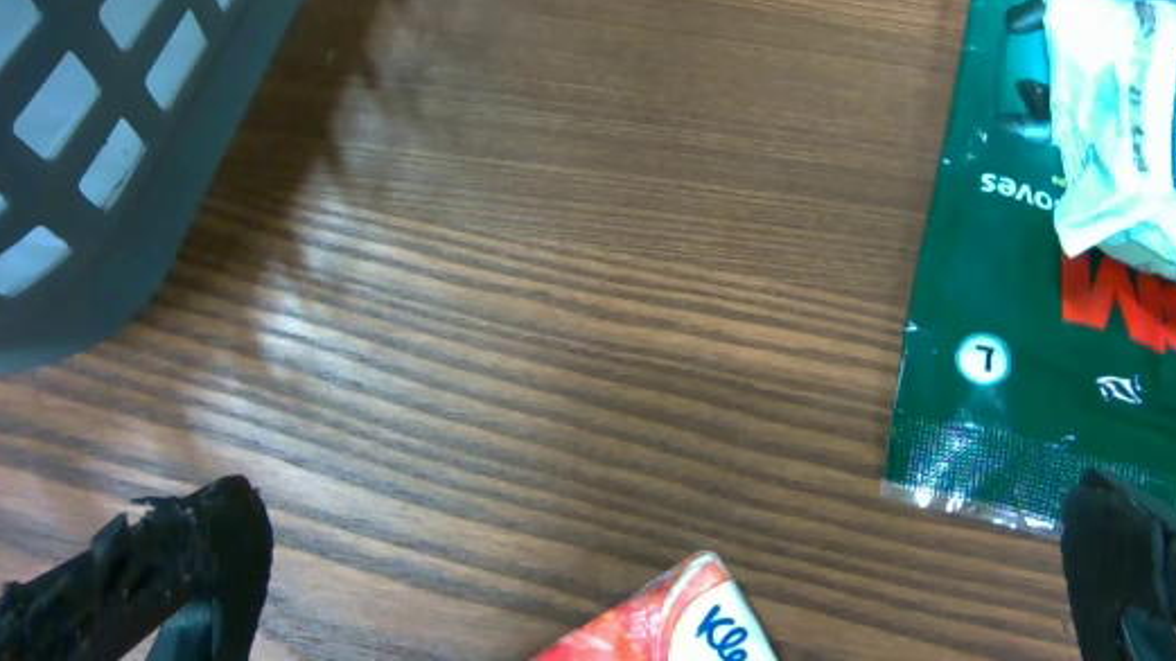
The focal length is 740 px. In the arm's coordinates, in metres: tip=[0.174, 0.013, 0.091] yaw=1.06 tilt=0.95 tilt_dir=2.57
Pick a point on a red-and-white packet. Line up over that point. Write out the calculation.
Red-and-white packet: pixel (685, 623)
Where the gripper would land: (642, 579)
Offset right in the image ≈ 0.009 m
Offset up in the image ≈ -0.011 m
Image right, in the arm's axes = (cos(yaw), sin(yaw)) = (cos(1.06), sin(1.06)) = (0.489, 0.872)
Image up, in the arm's axes = (-sin(yaw), cos(yaw)) = (-0.872, 0.489)
Move = offset right × image right + offset up × image up = 0.009 × (0.489, 0.872) + (-0.011) × (-0.872, 0.489) = (0.014, 0.002) m
New position = tip + move = (0.174, 0.013) + (0.014, 0.002) = (0.188, 0.015) m
Length of the move = √(0.014² + 0.002²) = 0.014 m
Lined up before moving (within 0.02 m)? 0.014 < 0.02, so yes
